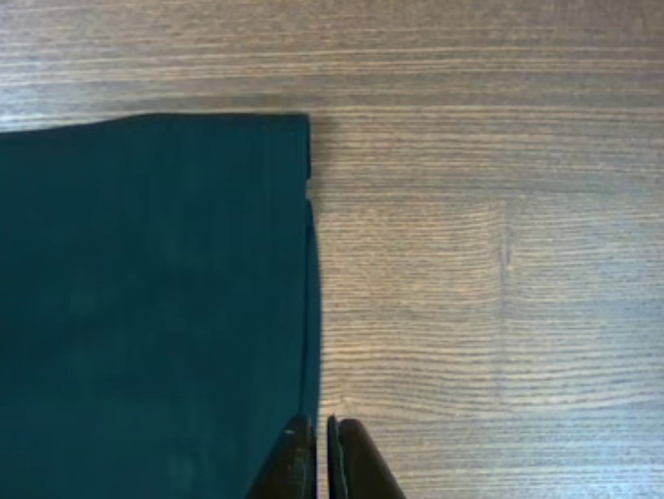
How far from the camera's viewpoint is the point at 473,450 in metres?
0.284

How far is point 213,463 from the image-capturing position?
27.6cm

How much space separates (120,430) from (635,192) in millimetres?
265

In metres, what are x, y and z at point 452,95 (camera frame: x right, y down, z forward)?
(0.055, -0.071, 0.269)

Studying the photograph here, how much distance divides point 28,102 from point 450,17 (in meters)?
0.195

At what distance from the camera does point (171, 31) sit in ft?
0.861

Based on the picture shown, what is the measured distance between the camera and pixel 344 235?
0.273m

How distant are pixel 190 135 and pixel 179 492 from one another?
0.165 metres

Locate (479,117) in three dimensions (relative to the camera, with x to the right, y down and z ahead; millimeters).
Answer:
(68, -61, 270)

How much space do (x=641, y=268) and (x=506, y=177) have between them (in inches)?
3.09

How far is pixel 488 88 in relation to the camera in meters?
0.269

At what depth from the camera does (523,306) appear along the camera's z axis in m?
0.279

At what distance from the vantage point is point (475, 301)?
27.7 cm

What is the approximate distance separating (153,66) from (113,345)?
0.419 ft

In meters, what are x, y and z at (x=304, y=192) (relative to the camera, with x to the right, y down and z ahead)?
(-0.012, -0.026, 0.268)

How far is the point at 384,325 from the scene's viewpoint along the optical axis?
0.909ft

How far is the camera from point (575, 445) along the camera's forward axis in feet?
0.936

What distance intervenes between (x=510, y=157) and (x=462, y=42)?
0.057m
